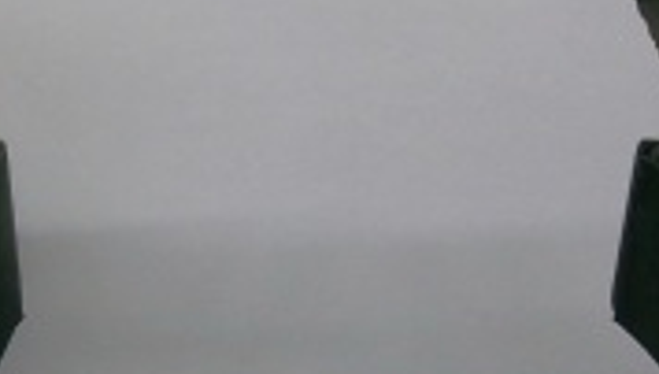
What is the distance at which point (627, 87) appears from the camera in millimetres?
192

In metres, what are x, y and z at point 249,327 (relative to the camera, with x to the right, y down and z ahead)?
(-0.016, 0.028, 0.160)

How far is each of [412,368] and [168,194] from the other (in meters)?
0.073

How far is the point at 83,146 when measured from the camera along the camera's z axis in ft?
0.670

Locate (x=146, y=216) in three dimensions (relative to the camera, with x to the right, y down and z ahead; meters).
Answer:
(-0.043, 0.007, 0.184)

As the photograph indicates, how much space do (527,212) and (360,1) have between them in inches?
3.55

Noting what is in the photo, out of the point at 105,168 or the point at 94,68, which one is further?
the point at 94,68

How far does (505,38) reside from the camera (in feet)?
0.690

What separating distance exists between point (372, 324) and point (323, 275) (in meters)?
0.016

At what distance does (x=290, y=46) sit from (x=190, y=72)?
0.093 feet

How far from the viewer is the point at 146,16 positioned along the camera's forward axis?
9.51 inches

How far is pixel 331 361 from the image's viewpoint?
0.152 m

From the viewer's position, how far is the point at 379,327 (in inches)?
6.14

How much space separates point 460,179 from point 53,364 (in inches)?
3.70

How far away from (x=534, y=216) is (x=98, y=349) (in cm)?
9.3

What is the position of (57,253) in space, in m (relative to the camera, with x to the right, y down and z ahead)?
(-0.062, 0.015, 0.180)

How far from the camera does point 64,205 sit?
19.0 cm

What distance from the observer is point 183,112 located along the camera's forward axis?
0.208 meters

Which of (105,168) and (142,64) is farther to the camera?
(142,64)

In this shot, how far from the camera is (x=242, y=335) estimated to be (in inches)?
6.25
